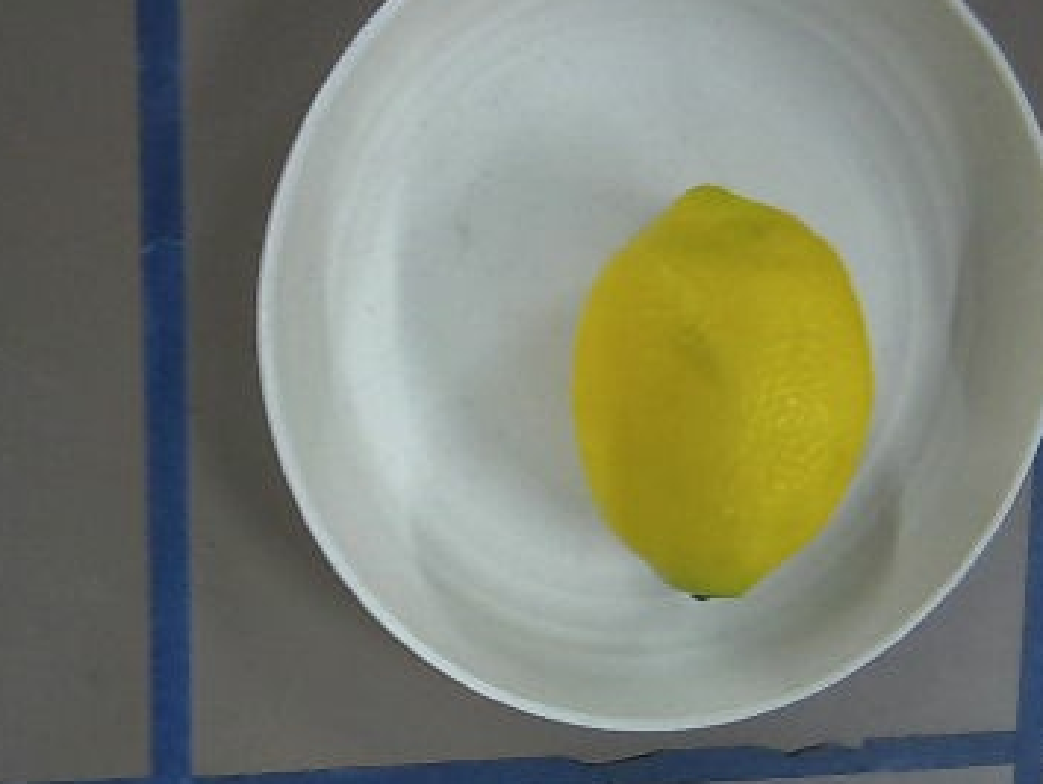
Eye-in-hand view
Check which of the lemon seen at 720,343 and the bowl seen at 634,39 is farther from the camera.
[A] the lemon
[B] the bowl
[B]
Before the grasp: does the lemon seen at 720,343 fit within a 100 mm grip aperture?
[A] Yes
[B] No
[A]
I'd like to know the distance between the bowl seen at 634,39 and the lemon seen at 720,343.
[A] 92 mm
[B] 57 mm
[A]
